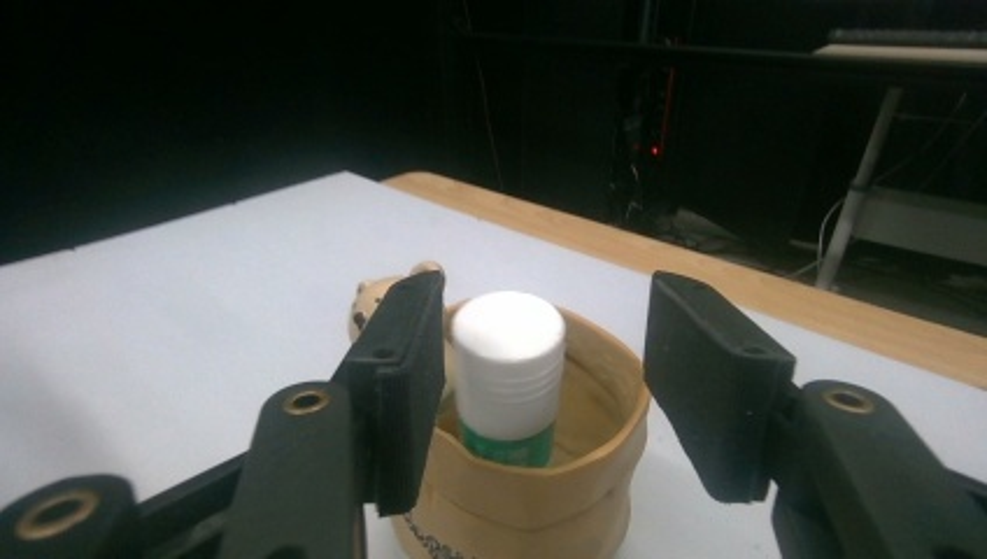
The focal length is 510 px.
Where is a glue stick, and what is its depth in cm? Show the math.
Position in the image: (508, 324)
Opposite edges: (459, 378), (559, 378)
Apparent span = 559 − 459 = 100 px
True span ≈ 2.3 cm
Depth = focal length × true span / apparent span = 510 × 2.3 / 100 = 11.7 cm
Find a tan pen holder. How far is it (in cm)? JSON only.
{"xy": [494, 511], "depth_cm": 12.2}
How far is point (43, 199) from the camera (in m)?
0.765
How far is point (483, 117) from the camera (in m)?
1.384
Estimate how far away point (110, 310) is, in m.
0.315
